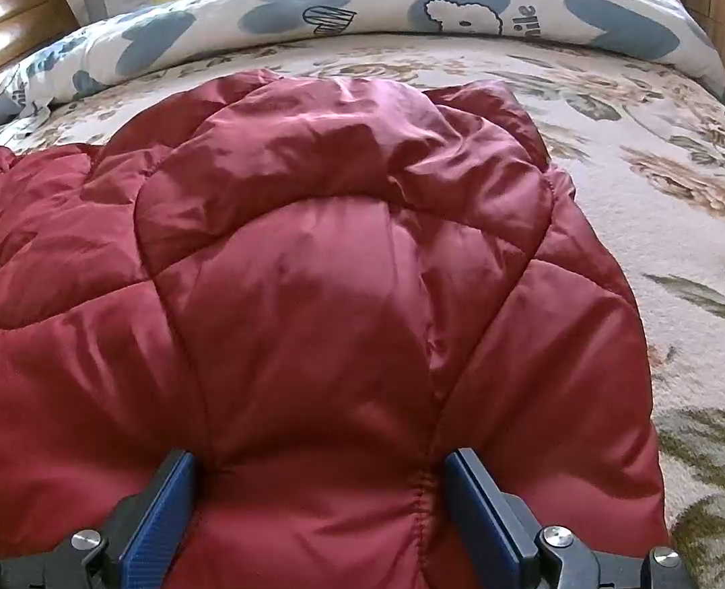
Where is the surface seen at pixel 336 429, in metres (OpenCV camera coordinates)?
(-0.007, 0.036, 0.106)

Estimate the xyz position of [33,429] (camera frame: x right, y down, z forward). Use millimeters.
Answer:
(-106, 41, 98)

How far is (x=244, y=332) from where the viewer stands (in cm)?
11.6

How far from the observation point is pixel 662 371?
171 mm

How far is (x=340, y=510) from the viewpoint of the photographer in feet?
0.313

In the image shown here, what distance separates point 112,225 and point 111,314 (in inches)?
1.85

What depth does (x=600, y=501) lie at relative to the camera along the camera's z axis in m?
0.092

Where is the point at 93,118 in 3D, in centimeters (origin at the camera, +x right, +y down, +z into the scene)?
(-48.3, -34.9, 60.6)

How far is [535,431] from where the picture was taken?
0.107 m

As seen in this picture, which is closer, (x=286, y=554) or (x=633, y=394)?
(x=286, y=554)

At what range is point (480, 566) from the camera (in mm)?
76

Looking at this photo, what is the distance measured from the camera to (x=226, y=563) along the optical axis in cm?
8.4

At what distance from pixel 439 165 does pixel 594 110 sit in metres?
0.419

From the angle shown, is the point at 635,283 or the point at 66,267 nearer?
the point at 66,267

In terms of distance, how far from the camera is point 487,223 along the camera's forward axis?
5.61 inches

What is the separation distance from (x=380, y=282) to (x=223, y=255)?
0.173 feet

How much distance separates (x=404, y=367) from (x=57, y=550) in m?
0.096

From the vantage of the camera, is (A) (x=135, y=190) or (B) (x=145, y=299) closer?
(B) (x=145, y=299)

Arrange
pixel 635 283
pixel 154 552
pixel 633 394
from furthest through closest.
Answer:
pixel 635 283, pixel 633 394, pixel 154 552

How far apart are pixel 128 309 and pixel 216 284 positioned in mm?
32

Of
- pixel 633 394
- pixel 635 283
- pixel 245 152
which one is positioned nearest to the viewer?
pixel 633 394

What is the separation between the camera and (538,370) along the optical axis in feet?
0.370

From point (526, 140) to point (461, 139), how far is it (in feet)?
0.131
